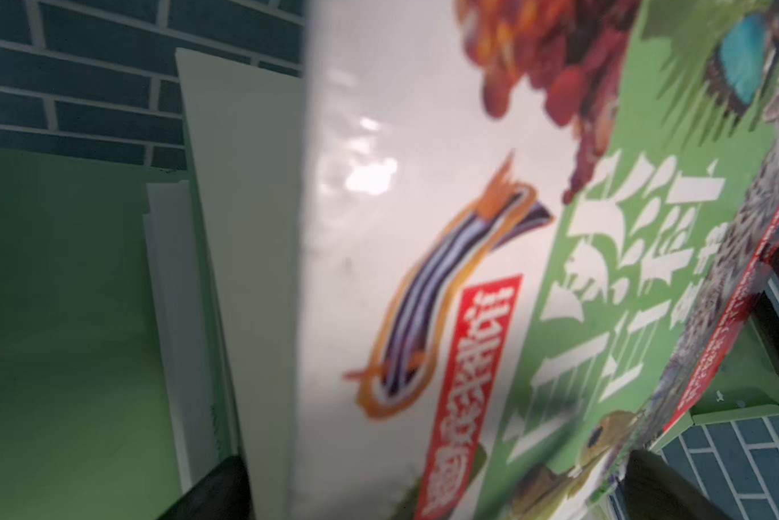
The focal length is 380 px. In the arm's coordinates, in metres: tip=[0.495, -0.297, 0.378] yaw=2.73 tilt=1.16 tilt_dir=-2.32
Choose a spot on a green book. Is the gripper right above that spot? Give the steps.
Green book: pixel (437, 171)
Where the gripper would land: (434, 471)
Gap right in the image: about -0.044 m
Gap up in the image: about 0.023 m
Image right, in the arm's axes = (cos(yaw), sin(yaw)) = (cos(2.73), sin(2.73)) = (-0.916, 0.400)
Image up, in the arm's axes = (-sin(yaw), cos(yaw)) = (-0.400, -0.916)
Move = gap right * image right + gap up * image up = -0.044 * (-0.916, 0.400) + 0.023 * (-0.400, -0.916) = (0.031, -0.039) m
New position = tip + move = (0.495, -0.297) + (0.031, -0.039) = (0.526, -0.336) m
Distance to move = sqrt(0.031^2 + (-0.039)^2) = 0.050 m
Lined up (within 0.02 m)? 0.050 >= 0.02, so no
